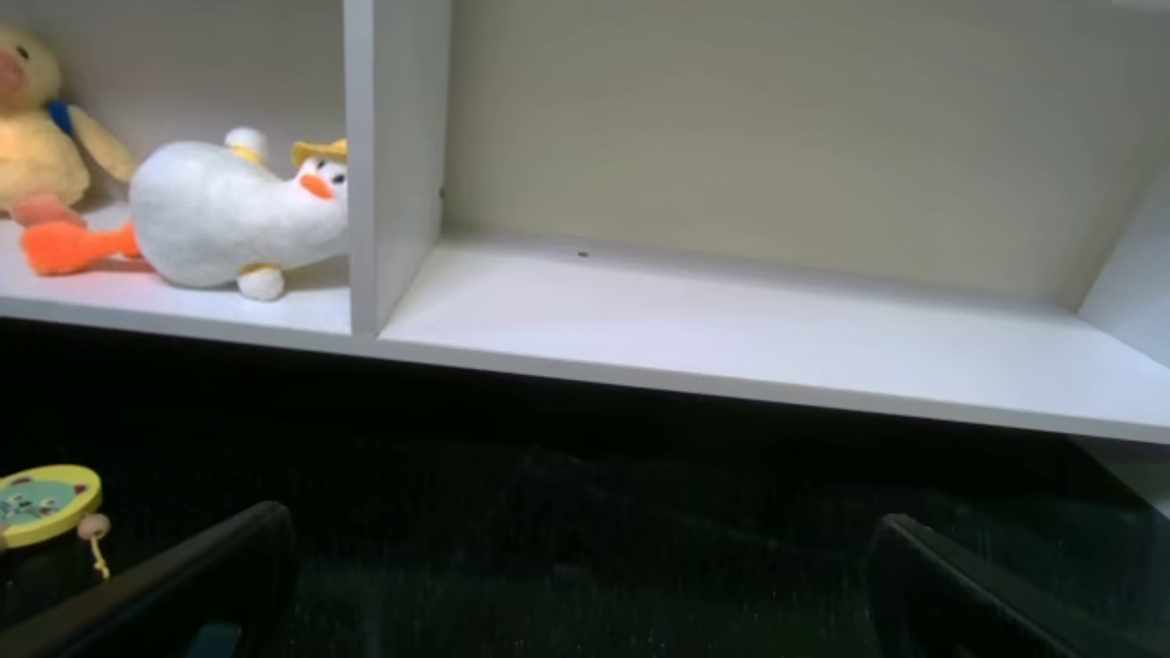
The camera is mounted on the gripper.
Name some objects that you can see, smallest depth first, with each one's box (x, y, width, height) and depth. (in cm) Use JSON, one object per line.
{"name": "yellow rattle drum", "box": [0, 466, 110, 112], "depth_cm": 27.9}
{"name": "white duck plush toy", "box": [22, 128, 327, 174], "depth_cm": 29.3}

